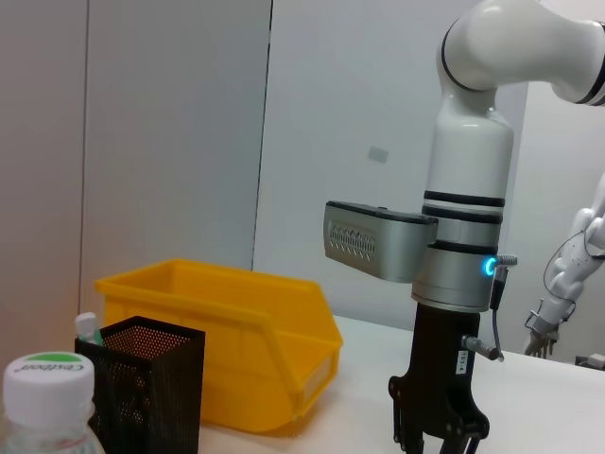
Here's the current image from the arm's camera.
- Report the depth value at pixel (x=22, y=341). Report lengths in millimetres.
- 554 mm.
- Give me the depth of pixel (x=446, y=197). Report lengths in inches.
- 16.7 in.
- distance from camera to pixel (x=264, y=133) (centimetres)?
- 95.4 cm.
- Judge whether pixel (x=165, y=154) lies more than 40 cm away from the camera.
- Yes.
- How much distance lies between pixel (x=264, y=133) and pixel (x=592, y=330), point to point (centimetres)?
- 200.0 cm.
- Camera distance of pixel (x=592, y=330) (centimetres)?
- 239.0 cm.
